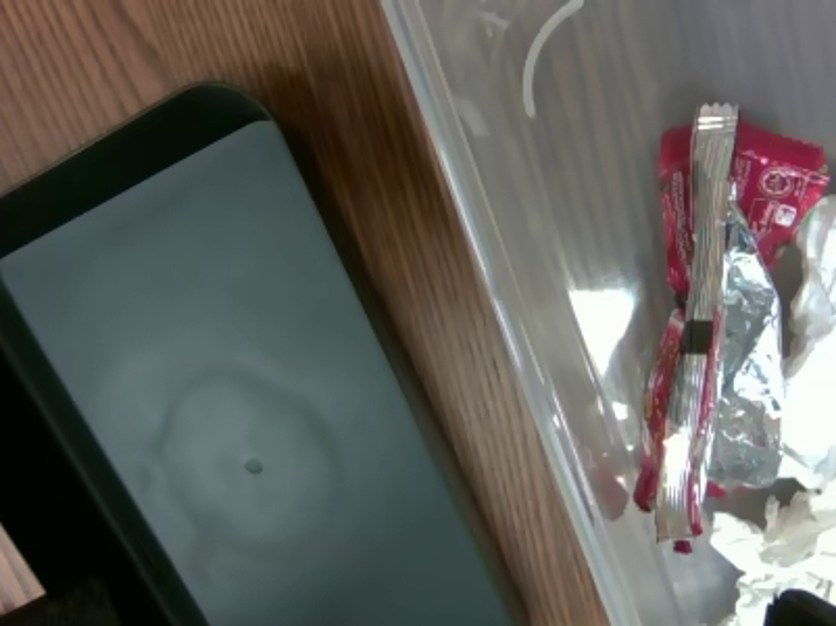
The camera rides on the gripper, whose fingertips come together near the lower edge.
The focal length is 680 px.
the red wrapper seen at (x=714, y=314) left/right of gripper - right
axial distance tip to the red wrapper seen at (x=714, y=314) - 4 inches
